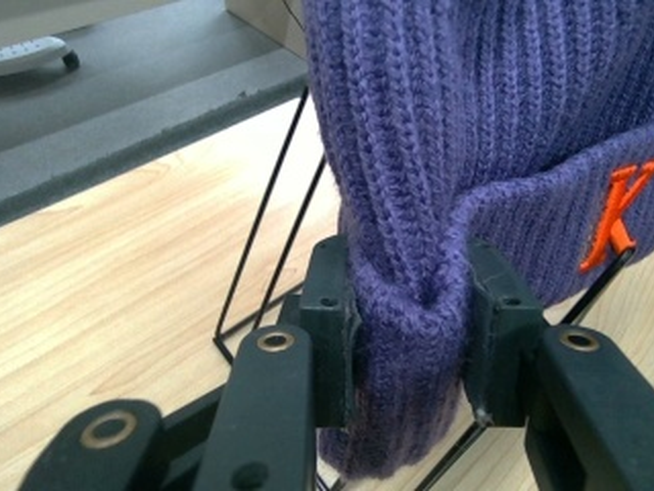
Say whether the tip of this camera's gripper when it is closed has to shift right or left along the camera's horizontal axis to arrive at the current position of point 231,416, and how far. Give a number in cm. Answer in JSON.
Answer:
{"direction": "left", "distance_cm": 2.9}

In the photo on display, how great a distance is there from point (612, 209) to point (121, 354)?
0.967ft

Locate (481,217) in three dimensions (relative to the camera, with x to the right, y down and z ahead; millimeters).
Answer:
(34, -6, 95)

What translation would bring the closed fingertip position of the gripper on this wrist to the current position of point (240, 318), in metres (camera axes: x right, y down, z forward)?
(-0.078, 0.044, 0.207)

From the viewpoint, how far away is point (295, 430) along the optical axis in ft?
0.175

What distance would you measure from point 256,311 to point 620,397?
28.2 centimetres

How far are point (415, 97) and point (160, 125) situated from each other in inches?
58.17

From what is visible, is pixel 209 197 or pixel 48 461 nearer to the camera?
pixel 48 461

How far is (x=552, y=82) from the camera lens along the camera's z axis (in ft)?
0.290

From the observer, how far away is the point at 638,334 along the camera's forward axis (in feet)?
1.009

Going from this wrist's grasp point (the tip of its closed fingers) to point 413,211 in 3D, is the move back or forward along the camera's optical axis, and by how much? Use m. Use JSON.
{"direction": "back", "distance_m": 0.033}

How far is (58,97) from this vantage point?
4.909 ft

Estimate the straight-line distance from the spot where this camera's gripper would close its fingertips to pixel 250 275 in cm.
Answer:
24.4

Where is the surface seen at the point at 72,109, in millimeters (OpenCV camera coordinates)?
(-805, -432, 1456)

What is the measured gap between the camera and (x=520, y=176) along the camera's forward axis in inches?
3.82

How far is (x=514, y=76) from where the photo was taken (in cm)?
8.8

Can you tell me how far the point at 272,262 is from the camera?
35.2cm

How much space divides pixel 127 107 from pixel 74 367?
1365 millimetres

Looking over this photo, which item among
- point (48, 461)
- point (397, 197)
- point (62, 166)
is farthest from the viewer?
point (62, 166)

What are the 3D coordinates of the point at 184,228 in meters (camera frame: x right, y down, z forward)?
(-0.116, -0.014, 0.374)

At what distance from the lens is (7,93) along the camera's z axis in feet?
4.945

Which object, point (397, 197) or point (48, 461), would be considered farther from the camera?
point (397, 197)

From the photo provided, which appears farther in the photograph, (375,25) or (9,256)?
(9,256)

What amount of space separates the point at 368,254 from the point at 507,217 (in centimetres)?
3.6

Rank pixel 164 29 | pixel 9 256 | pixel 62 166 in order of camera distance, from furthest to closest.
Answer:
pixel 164 29
pixel 62 166
pixel 9 256

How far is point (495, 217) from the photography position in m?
0.096

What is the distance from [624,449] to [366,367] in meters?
0.047
